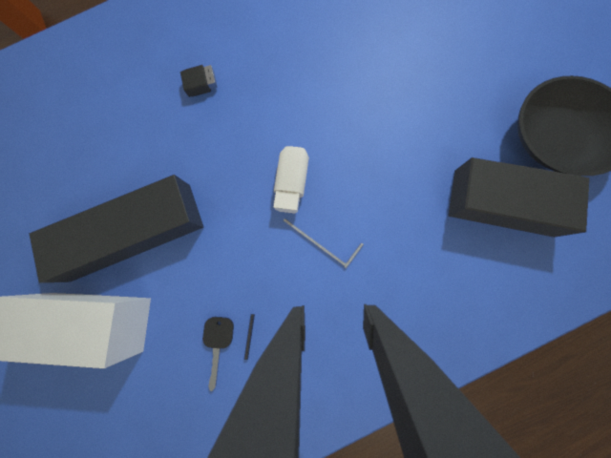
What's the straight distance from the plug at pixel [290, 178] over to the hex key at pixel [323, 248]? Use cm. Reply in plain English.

Measured in 3D, the distance from the plug at pixel [290, 178] to the hex key at pixel [323, 248] is 6.6 centimetres.

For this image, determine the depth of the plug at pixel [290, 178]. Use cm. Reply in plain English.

Relative to the camera, the plug at pixel [290, 178] sits at a depth of 22.3 centimetres.

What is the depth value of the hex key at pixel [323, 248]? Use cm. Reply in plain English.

In camera coordinates, the hex key at pixel [323, 248] has a depth of 22.5 centimetres.

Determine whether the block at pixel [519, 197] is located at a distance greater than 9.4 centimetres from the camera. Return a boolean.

True

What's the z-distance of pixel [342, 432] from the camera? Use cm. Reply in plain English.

Along the camera's viewing axis, pixel [342, 432] is 20.2 centimetres out.

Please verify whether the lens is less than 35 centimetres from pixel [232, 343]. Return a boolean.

True

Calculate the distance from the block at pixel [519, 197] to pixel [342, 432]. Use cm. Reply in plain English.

Straight-line distance, the block at pixel [519, 197] to pixel [342, 432]: 22.6 centimetres.

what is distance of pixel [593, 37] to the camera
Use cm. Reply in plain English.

The camera's distance to pixel [593, 37] comes out to 24.6 centimetres.

